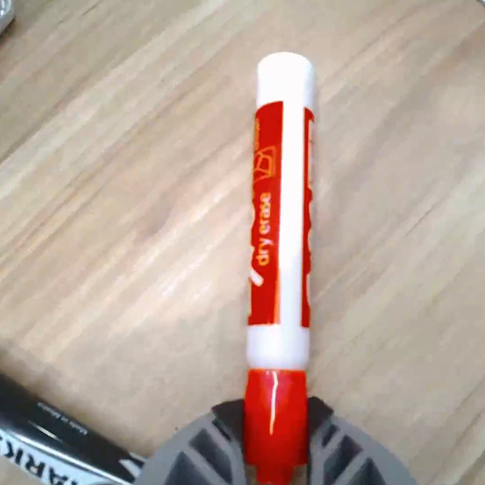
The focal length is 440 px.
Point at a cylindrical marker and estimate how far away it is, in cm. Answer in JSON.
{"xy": [280, 231], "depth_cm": 11.2}
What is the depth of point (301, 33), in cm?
14.7
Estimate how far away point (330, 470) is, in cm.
8.6
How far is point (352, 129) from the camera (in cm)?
14.1
